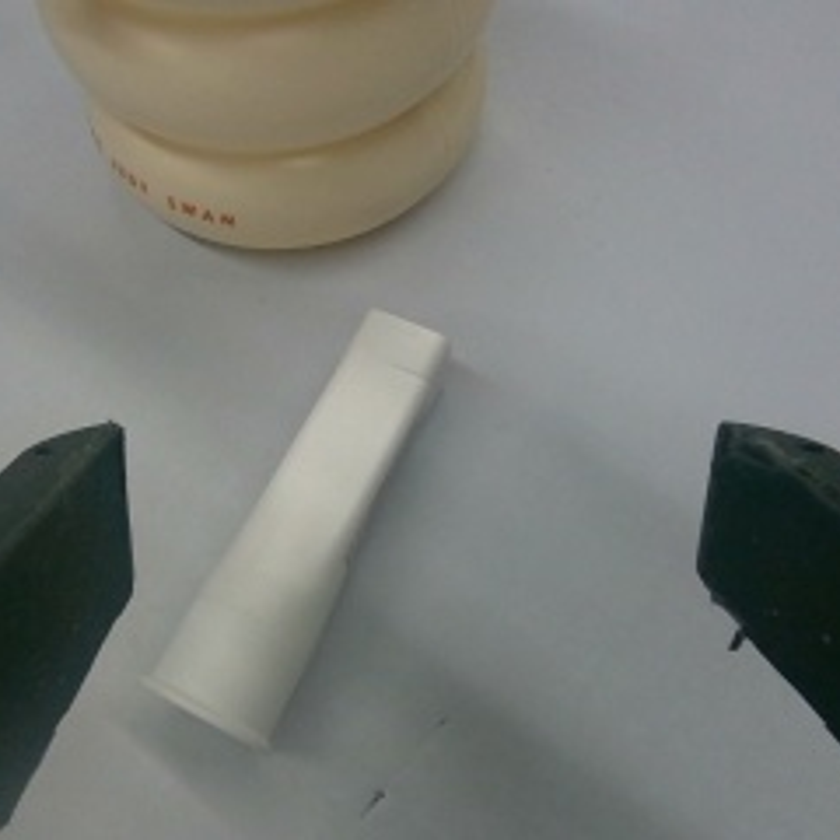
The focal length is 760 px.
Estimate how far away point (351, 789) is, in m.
0.139
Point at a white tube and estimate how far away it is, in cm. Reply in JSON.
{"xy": [236, 659], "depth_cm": 12.9}
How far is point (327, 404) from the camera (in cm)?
15.2
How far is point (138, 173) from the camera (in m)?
0.176
